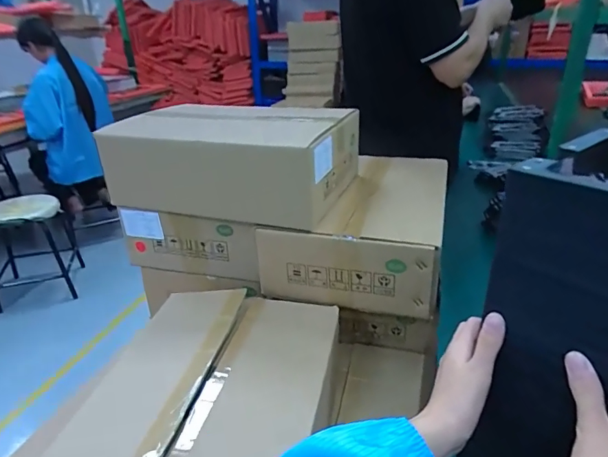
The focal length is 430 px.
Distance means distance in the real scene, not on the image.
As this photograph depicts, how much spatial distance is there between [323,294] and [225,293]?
175 mm

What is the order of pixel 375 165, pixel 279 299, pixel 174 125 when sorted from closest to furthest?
pixel 279 299 < pixel 174 125 < pixel 375 165

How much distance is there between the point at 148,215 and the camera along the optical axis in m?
0.839

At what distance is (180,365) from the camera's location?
0.640 meters

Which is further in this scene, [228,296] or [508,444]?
[228,296]

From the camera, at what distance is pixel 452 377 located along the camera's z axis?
0.383 metres

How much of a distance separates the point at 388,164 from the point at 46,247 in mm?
1744

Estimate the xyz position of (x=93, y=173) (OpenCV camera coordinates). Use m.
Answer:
(-1.016, -0.263, 2.066)

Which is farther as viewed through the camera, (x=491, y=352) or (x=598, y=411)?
(x=491, y=352)

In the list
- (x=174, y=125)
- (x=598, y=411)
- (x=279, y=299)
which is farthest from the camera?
(x=174, y=125)

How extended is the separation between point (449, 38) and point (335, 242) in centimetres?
53.2

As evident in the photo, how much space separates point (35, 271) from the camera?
2086mm

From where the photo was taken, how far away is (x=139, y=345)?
68.9 cm

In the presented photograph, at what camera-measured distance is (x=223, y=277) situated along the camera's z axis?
87.3cm

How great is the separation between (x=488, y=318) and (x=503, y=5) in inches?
38.22

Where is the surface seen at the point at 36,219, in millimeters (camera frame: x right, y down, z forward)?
(-1170, -38, 1877)

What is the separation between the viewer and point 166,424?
1.763ft

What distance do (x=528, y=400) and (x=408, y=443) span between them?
0.115 meters

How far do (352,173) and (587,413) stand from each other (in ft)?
2.252

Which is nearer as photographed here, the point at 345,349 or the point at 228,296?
the point at 228,296

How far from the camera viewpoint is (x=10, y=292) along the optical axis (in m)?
1.899

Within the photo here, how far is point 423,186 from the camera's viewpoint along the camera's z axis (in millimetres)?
1019

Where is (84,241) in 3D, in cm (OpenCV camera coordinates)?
(-126.1, 7.3, 246.9)
